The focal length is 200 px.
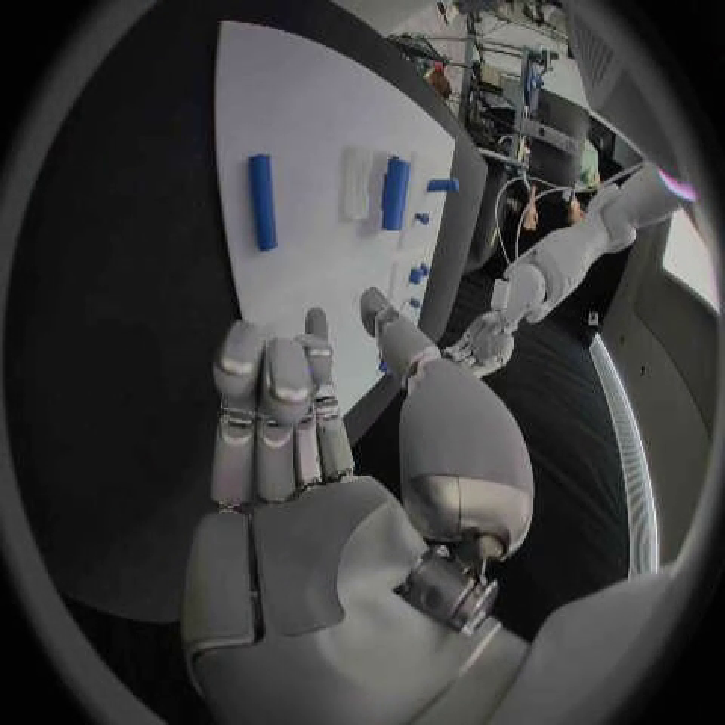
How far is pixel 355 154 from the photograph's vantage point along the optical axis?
151 millimetres

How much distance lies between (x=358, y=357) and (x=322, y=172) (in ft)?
0.71

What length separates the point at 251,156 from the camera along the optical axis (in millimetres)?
95

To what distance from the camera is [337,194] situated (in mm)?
159

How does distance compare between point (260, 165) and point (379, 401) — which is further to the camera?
point (379, 401)

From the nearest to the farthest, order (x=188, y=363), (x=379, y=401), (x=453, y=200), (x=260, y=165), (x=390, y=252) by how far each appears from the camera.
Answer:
(x=260, y=165), (x=188, y=363), (x=390, y=252), (x=453, y=200), (x=379, y=401)

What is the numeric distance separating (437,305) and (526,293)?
0.995ft

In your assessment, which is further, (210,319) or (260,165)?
(210,319)

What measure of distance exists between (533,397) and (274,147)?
68.51 inches

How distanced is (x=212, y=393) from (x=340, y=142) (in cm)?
20.6

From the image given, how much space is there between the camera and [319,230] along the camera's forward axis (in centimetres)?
16.4

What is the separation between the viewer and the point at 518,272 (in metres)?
0.30

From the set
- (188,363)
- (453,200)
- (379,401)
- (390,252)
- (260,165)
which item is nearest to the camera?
(260,165)

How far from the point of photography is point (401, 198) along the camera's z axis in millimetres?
180

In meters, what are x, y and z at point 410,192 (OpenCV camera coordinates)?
(0.070, -0.177, 0.227)

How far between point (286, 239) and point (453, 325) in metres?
1.80

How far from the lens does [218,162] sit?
0.272 feet

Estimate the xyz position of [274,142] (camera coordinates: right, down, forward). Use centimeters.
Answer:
(-5.6, -11.9, 10.1)

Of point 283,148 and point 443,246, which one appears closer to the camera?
point 283,148

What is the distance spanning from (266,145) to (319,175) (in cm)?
5.0

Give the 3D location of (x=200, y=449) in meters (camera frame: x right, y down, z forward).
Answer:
(-0.154, 0.070, 0.157)

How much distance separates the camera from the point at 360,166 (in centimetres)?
15.9

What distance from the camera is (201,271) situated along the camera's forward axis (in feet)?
0.35
